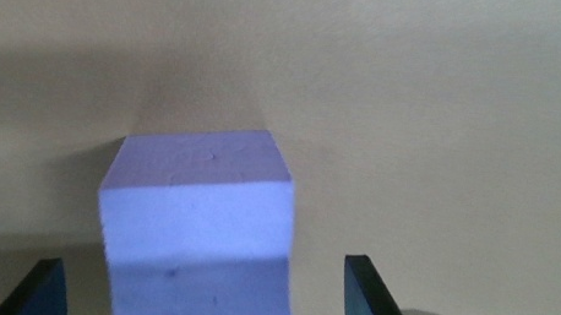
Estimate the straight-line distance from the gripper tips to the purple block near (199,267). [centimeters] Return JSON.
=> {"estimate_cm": 2.1}
